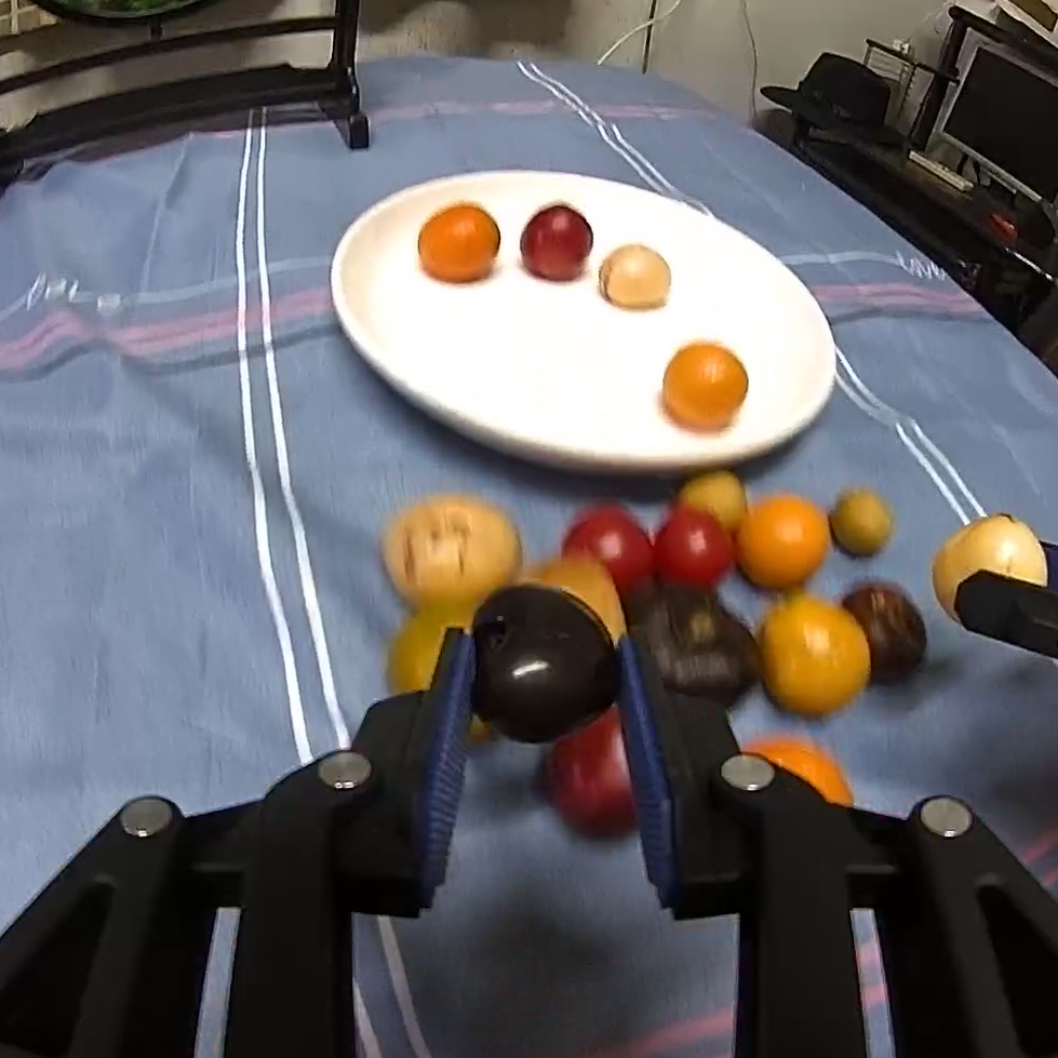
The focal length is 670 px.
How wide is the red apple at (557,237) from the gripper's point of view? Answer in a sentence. I'd estimate 0.038 m.
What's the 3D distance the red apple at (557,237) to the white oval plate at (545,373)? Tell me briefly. Roughly 0.088 m in a straight line.
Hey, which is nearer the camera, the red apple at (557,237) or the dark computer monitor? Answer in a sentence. The red apple is closest.
